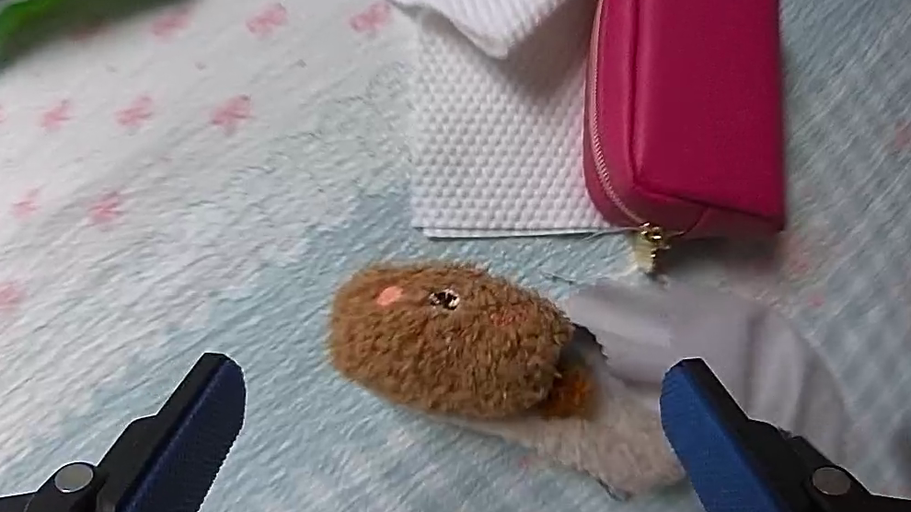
Could you tell me the width of the brown plush toy? Answer: I'd say 0.04m.
Along its longest axis, how long is the brown plush toy? Answer: I'd say 0.06m.
What's the distance to the brown plush toy from the camera position? Answer: 0.14m from the camera.
